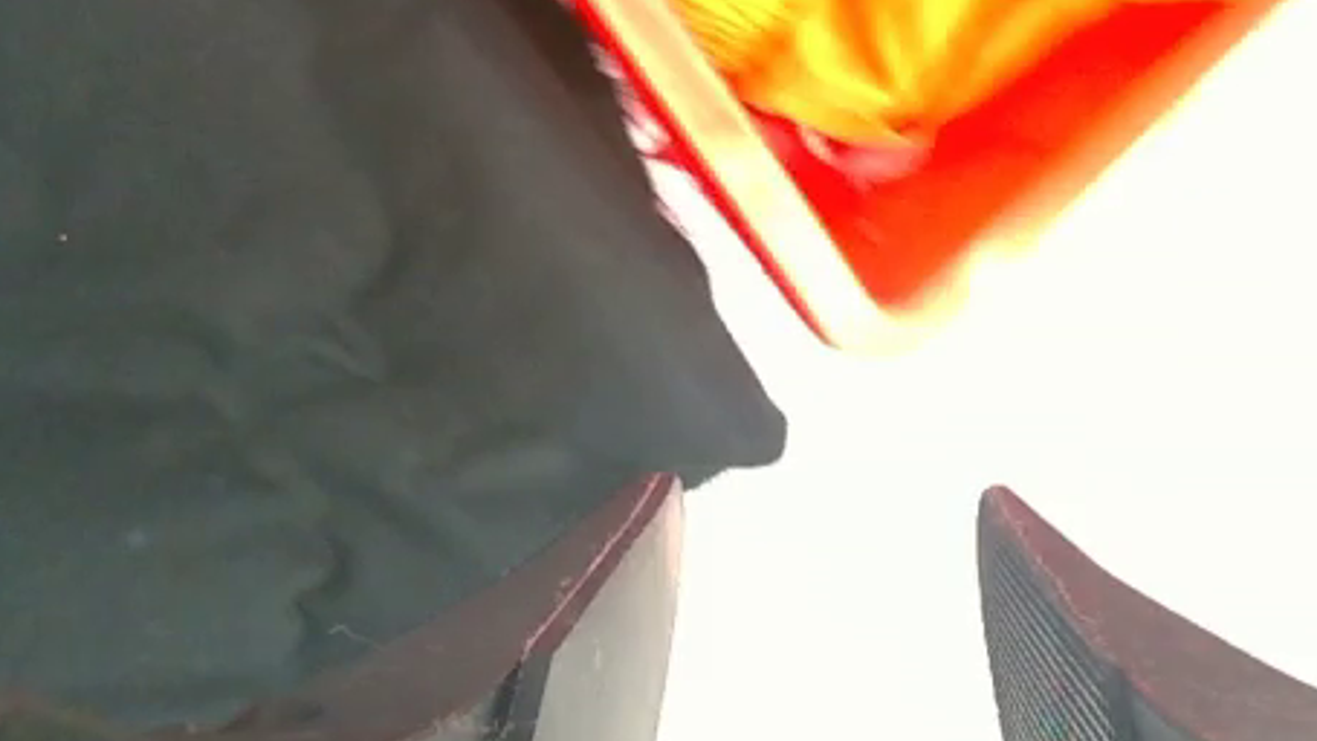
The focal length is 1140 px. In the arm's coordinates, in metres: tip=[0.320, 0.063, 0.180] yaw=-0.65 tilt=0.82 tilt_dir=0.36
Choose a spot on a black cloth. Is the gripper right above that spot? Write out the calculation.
Black cloth: at (316, 299)
Going straight down, the gripper lands at: (543, 340)
Gap right in the picture ≈ -0.046 m
Gap up in the picture ≈ 0.011 m
Picture right, in the arm's axes = (cos(yaw), sin(yaw)) = (cos(-0.65), sin(-0.65)) = (0.796, -0.605)
Picture up, in the arm's axes = (-sin(yaw), cos(yaw)) = (0.605, 0.796)
Move = gap right · picture right + gap up · picture up = -0.046 · (0.796, -0.605) + 0.011 · (0.605, 0.796) = (-0.030, 0.037) m
Goal = tip + move = (0.320, 0.063) + (-0.030, 0.037) = (0.290, 0.100) m
Length of the move = √((-0.030)² + 0.037²) = 0.048 m
Lined up (within 0.02 m)? 0.048 ≥ 0.02, so no
